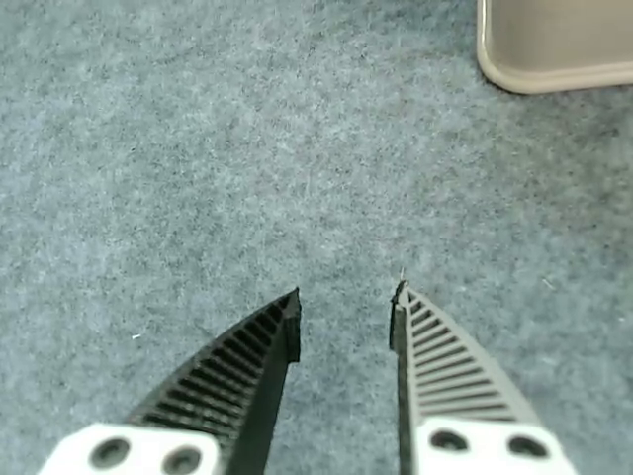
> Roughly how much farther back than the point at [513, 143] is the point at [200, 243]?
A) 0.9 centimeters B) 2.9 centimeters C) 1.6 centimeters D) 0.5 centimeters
B
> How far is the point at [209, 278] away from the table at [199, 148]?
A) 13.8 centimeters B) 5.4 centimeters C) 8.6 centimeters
B
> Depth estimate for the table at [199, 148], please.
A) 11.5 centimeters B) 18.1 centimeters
B
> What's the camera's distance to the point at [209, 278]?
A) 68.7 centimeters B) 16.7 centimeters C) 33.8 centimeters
B
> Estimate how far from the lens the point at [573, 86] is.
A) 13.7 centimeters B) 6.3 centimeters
A
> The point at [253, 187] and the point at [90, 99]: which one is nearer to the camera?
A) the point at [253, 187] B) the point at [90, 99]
A
